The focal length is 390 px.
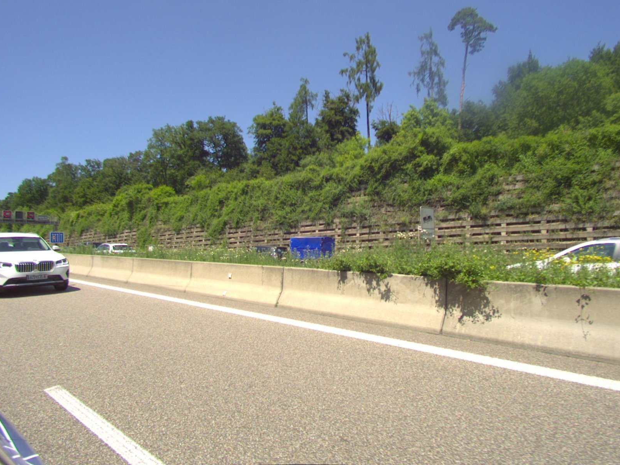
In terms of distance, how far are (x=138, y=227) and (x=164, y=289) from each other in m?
57.0

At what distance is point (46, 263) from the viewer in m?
11.7

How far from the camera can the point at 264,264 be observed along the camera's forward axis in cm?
970

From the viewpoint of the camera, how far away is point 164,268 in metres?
11.4

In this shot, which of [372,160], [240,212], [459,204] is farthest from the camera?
[240,212]

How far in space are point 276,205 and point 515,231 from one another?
23.7 meters

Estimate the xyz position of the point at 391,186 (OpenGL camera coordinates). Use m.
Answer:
(7.01, 3.80, -33.25)

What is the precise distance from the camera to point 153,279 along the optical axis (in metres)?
11.5

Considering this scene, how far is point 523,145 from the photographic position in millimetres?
27847

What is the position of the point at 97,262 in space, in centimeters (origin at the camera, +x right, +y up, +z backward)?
(-808, -112, -1460)

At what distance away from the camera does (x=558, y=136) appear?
85.4 ft

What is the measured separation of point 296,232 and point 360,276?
32.6 meters

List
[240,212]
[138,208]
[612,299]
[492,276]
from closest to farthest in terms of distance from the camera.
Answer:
[612,299], [492,276], [240,212], [138,208]

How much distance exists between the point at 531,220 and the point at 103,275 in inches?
989

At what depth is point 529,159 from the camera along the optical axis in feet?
89.1

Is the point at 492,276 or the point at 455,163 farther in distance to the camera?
the point at 455,163

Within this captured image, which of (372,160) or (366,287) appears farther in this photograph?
(372,160)

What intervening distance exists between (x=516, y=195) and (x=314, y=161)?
4489cm

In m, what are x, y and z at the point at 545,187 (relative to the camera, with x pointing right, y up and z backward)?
(15.49, 2.90, -25.63)

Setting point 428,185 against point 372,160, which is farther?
point 372,160

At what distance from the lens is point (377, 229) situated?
3315 centimetres

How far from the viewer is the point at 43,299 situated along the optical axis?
378 inches

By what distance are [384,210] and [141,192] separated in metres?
46.4
